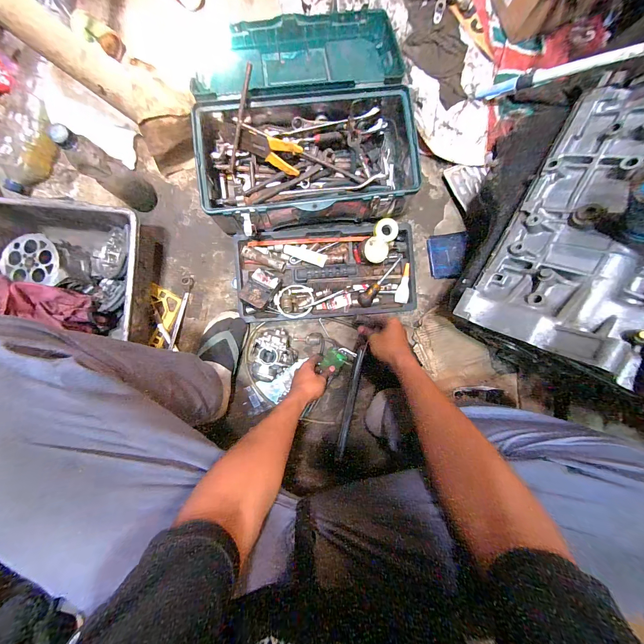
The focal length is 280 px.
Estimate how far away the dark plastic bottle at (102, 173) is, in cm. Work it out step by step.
Edge pixels: (48, 129), (157, 204)
Actual size ≈ 27.2 cm
Size in pixels = √((157 − 48)² + (204 − 129)²) = 132 px
Distance from the camera = focal length × actual size ÷ size in pixels = 280 × 27.2 ÷ 132 = 57.7 cm
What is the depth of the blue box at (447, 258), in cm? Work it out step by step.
Edge pixels: (447, 234), (447, 279)
Actual size ≈ 11.5 cm
Size in pixels = 279 − 234 = 45 px
Distance from the camera = focal length × actual size ÷ size in pixels = 280 × 11.5 ÷ 45 = 71.6 cm
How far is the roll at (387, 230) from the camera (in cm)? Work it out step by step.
Edge pixels: (373, 230), (399, 230)
Actual size ≈ 6.1 cm
Size in pixels = 399 − 373 = 26 px
Distance from the camera = focal length × actual size ÷ size in pixels = 280 × 6.1 ÷ 26 = 65.7 cm
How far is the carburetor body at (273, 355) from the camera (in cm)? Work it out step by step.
Edge pixels: (272, 329), (272, 381)
Actual size ≈ 12.4 cm
Size in pixels = 381 − 329 = 52 px
Distance from the camera = focal length × actual size ÷ size in pixels = 280 × 12.4 ÷ 52 = 66.8 cm
